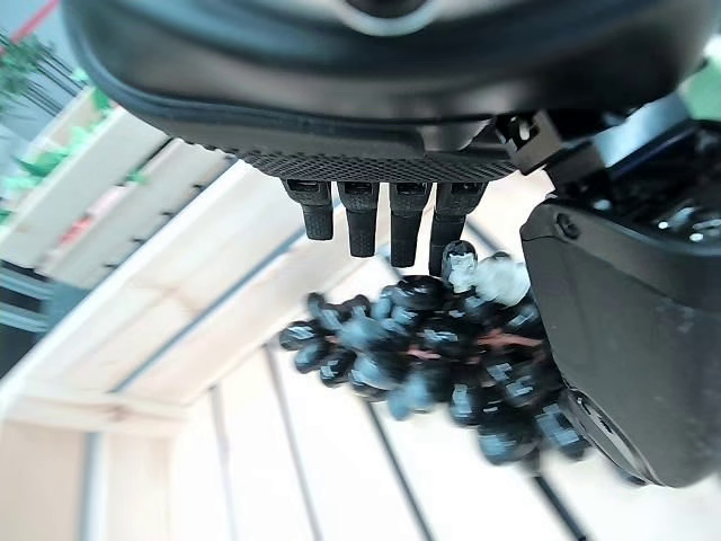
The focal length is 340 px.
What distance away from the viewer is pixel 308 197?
12.2 centimetres

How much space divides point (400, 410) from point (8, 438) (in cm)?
26.7

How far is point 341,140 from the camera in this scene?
0.06m

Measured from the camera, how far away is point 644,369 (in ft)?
0.22

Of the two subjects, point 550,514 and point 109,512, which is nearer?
point 550,514

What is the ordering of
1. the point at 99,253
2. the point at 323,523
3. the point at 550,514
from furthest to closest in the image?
the point at 99,253 > the point at 323,523 > the point at 550,514

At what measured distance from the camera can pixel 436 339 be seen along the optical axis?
187 millimetres

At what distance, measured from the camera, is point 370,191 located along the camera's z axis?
0.13 metres

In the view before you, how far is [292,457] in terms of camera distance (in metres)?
0.25

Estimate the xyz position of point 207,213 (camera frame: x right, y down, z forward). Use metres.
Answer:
(-0.122, -0.050, 0.247)

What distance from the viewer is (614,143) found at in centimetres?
5.8

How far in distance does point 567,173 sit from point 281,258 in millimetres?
253

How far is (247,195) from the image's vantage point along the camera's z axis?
0.818 ft

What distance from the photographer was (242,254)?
279 millimetres

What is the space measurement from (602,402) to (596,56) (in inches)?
2.91

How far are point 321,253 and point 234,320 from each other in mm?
100

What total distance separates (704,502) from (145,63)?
22.3cm

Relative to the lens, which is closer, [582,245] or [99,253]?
[582,245]

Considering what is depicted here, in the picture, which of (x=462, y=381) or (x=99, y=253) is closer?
(x=462, y=381)

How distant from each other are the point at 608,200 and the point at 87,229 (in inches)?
28.05

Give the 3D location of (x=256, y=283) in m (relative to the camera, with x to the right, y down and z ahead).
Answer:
(-0.103, 0.001, 0.294)

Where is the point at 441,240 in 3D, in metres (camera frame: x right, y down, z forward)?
(0.030, -0.019, 0.156)

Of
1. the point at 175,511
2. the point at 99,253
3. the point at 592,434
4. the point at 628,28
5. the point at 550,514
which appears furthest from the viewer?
the point at 99,253
